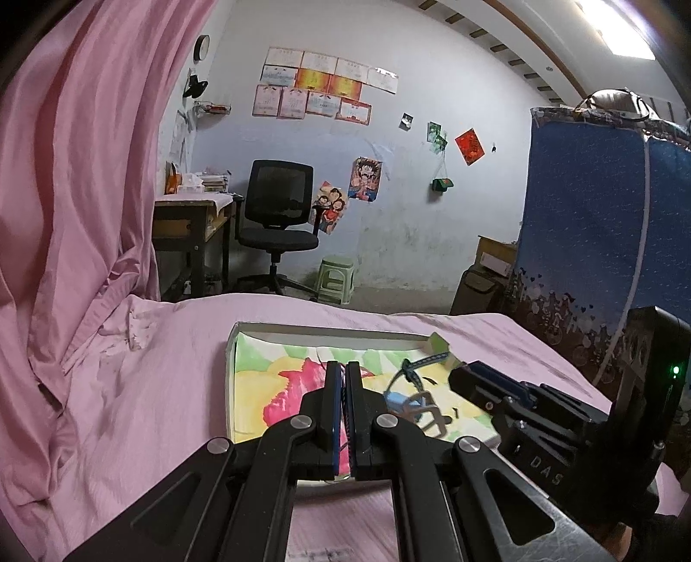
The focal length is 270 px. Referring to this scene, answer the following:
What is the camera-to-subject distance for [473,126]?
81.32 inches

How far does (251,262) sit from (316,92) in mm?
1491

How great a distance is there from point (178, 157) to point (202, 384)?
5.340 ft

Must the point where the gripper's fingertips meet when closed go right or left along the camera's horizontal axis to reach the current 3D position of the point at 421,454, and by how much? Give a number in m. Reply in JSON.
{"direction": "right", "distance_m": 0.020}

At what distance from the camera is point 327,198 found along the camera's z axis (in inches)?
79.08

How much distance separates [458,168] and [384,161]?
0.840 meters

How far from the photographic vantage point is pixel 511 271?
1.346 metres

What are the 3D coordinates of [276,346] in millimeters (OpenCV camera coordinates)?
(-93, 66, 373)

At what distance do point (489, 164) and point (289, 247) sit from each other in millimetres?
2394

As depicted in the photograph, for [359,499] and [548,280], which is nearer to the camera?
[359,499]

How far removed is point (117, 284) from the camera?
0.557 meters

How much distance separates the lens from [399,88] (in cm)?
174.8

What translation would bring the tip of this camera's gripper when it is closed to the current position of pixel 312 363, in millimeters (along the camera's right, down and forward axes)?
(-39, 52, 235)

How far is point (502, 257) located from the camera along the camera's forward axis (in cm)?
148.4

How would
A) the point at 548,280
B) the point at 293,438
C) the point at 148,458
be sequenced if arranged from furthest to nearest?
the point at 548,280 → the point at 148,458 → the point at 293,438

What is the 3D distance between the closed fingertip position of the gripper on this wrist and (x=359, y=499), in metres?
0.148

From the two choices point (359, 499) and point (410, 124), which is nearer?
point (359, 499)

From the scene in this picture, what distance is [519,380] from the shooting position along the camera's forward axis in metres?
0.416

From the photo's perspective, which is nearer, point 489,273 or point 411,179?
point 489,273

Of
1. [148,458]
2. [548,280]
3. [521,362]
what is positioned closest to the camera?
[148,458]

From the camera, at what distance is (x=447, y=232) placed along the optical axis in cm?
245.3

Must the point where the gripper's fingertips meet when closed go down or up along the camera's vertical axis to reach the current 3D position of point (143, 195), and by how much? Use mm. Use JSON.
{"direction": "up", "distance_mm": 364}

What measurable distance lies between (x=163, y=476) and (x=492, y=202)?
321.4 centimetres

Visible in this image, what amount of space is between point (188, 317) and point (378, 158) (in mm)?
2079

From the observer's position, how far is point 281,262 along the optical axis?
2.092m

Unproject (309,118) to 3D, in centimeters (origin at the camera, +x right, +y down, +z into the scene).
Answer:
(-24.0, -141.5, 169.6)

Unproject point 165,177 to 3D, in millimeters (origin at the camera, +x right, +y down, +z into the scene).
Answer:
(-973, -685, 1124)
